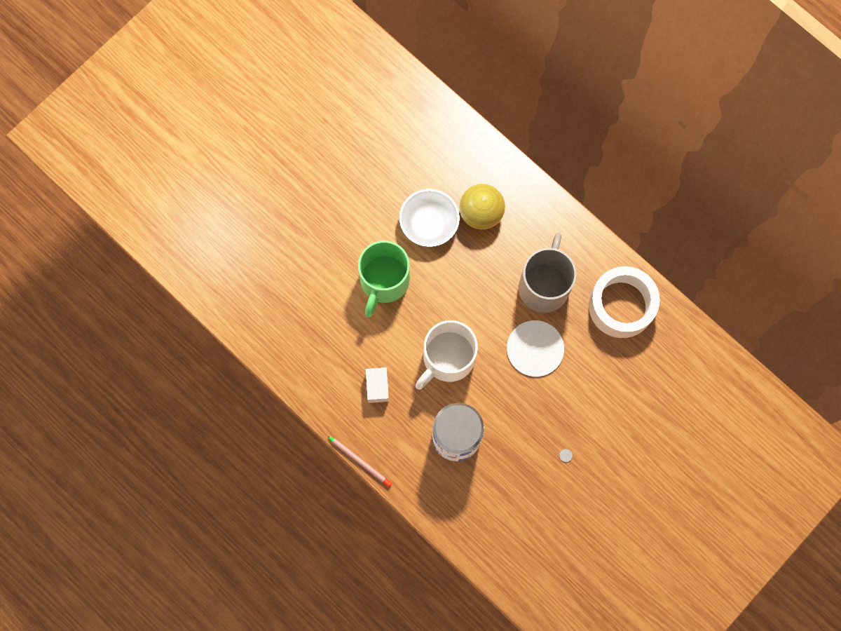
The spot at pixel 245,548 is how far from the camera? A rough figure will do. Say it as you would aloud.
Two hundred eighty-three centimetres
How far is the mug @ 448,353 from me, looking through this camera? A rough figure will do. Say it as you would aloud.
One hundred ninety-nine centimetres
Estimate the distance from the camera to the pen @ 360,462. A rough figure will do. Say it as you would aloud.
One hundred ninety-five centimetres
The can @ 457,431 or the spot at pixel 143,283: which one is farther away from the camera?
The spot at pixel 143,283
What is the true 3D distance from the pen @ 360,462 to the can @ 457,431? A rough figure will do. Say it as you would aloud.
Eighteen centimetres
